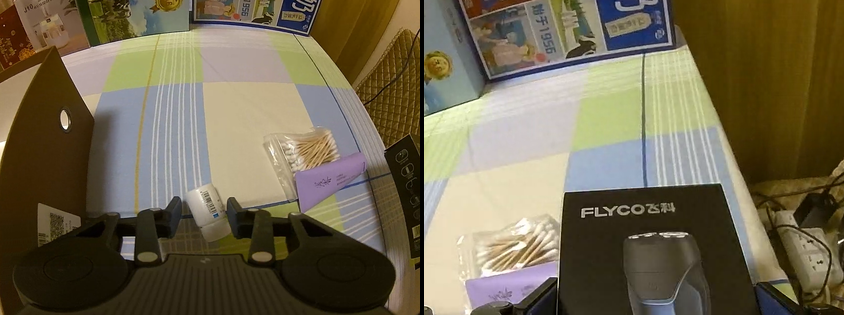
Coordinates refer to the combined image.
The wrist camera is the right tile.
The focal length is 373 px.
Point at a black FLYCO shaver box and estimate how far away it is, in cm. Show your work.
Location: (654, 280)
Opposite edges: (559, 288), (752, 289)
Span in pixels = sqrt((752 - 559)**2 + (289 - 288)**2) = 193 px
Physical span ~ 6.9 cm
Distance = focal length * physical span / span in pixels = 373 * 6.9 / 193 = 13.3 cm
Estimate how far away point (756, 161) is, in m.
0.812
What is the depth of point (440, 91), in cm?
45.0
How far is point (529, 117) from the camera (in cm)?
41.9
